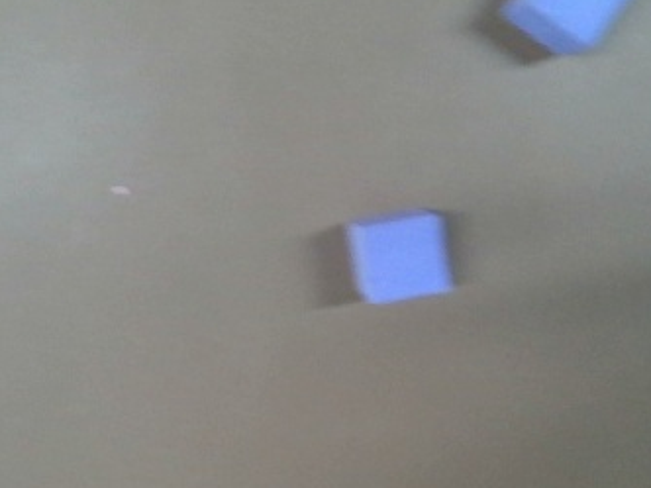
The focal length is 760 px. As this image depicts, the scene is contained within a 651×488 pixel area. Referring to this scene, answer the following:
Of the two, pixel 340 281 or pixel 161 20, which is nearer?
pixel 161 20

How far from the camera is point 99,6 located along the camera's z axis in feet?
1.95

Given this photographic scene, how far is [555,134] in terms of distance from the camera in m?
0.64

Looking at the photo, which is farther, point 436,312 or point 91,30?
point 436,312

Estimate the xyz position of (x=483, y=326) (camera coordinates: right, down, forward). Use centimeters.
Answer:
(13.2, 7.0, 65.4)

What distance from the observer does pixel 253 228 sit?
24.63 inches

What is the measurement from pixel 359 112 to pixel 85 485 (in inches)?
15.47

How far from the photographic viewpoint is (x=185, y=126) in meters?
0.61

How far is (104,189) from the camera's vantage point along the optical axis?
609 millimetres

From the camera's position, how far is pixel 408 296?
583 millimetres

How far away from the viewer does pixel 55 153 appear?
1.975 feet

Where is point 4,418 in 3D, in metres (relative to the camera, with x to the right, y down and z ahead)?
(-0.274, 0.149, 0.621)

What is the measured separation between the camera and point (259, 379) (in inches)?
25.19

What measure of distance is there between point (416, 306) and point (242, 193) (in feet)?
0.57

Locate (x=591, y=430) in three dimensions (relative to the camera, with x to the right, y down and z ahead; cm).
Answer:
(22.9, 16.2, 67.3)

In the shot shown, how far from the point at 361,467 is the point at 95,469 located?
0.23 meters

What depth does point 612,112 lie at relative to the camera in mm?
645

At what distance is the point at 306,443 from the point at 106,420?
6.81 inches

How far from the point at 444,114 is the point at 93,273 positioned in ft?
1.03

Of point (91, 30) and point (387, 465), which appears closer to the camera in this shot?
point (91, 30)

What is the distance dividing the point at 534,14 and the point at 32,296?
0.45 metres
